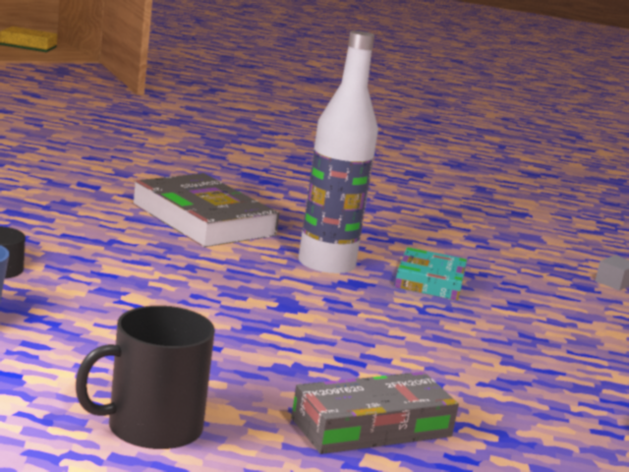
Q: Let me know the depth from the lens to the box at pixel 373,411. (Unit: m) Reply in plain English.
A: Around 0.98 metres.
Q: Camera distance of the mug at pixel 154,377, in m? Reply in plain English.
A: 0.92 metres.
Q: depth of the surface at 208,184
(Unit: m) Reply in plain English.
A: Roughly 1.55 metres.
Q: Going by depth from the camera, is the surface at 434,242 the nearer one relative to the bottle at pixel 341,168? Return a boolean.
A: false
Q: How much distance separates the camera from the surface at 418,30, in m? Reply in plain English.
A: It's about 3.42 metres away.
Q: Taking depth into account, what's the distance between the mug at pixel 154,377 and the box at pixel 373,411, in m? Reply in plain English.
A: 0.20 metres or so.
